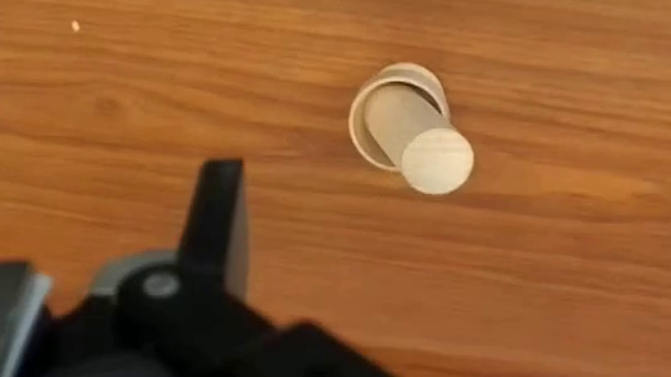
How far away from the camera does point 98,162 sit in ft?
1.753

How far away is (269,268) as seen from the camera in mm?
535

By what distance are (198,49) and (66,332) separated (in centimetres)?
40.7

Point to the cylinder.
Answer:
(423, 141)

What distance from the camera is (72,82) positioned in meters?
0.524

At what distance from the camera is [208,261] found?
123 mm

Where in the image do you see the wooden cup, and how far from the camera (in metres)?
[410,71], 0.450 metres

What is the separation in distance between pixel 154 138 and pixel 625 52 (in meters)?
0.264

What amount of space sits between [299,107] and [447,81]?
0.274 feet

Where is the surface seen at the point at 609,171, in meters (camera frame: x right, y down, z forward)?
(0.147, -0.010, 0.491)

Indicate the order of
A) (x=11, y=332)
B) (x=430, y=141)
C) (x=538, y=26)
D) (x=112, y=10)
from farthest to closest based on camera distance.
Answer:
(x=112, y=10)
(x=538, y=26)
(x=430, y=141)
(x=11, y=332)

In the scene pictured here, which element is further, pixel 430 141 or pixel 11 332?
pixel 430 141

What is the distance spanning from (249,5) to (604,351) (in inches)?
10.79

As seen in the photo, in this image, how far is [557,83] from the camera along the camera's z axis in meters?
0.483

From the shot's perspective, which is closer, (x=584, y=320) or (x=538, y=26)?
(x=538, y=26)

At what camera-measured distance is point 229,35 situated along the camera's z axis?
0.503 m

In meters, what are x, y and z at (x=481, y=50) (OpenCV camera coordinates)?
(0.078, -0.074, 0.484)

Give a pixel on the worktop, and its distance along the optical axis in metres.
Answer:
(81, 136), 0.532 metres

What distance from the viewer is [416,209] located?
0.513m

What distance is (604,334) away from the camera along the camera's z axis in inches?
20.29
